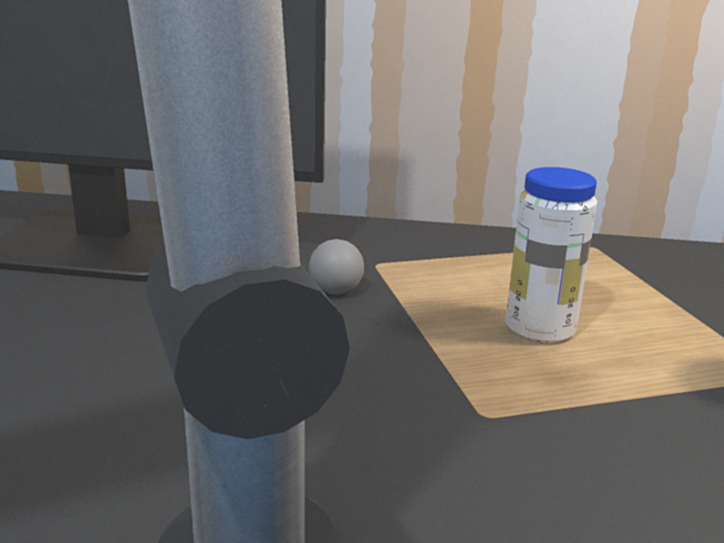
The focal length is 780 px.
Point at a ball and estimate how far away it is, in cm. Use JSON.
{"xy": [337, 266], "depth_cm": 77.4}
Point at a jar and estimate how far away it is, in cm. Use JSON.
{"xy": [550, 253], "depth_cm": 68.2}
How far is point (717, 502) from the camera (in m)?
0.526
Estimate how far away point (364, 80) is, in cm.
116.0
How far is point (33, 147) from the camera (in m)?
0.864
